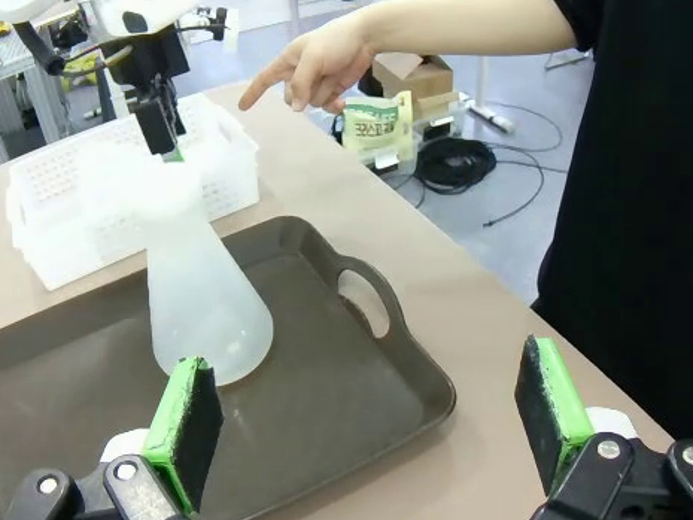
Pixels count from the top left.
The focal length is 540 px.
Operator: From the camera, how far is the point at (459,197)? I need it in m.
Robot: 2.170 m
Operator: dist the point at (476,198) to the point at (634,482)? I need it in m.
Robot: 2.144 m
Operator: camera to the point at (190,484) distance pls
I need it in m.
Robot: 0.103 m
